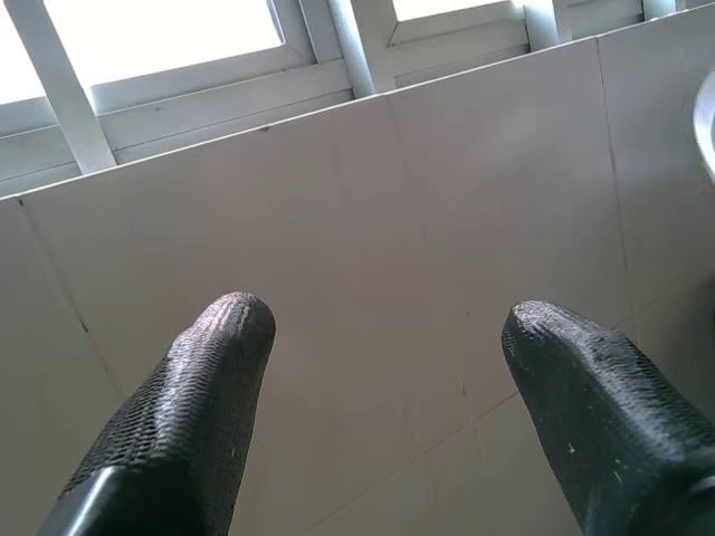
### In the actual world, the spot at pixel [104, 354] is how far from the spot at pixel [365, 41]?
Just about 10.3 inches.

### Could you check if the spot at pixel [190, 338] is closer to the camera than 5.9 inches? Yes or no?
Yes.

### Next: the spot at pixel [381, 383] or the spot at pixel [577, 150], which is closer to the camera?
Pretty sure it's the spot at pixel [381, 383].

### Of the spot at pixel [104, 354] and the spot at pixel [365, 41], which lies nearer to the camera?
The spot at pixel [104, 354] is nearer.

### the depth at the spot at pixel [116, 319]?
8.7 inches or so.

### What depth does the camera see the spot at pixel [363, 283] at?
Somewhere near 11.0 inches.

